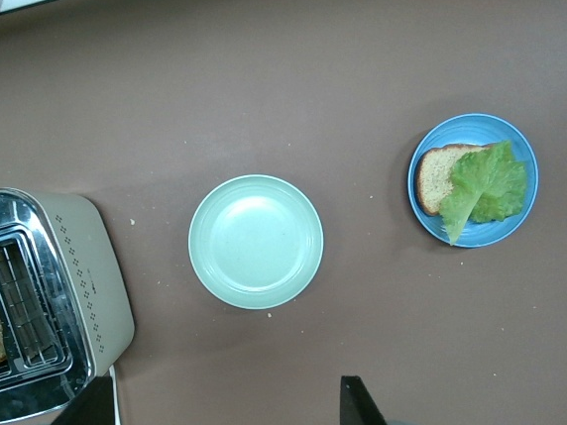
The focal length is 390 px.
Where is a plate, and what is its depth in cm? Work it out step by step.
Pixel: (255, 235)
Opposite edges: (188, 241), (322, 241)
Apparent span = 322 − 188 = 134 px
Actual span ≈ 19.8 cm
Distance = focal length × actual span ÷ apparent span = 390 × 19.8 ÷ 134 = 57.6 cm
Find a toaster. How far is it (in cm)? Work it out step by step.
Pixel: (39, 249)
Opposite edges: (16, 190), (51, 411)
Apparent span = √((51 − 16)² + (411 − 190)²) = 224 px
Actual span ≈ 24.4 cm
Distance = focal length × actual span ÷ apparent span = 390 × 24.4 ÷ 224 = 42.5 cm
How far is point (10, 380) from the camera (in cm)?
41.4
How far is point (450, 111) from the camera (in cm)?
58.5
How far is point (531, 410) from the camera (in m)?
0.62
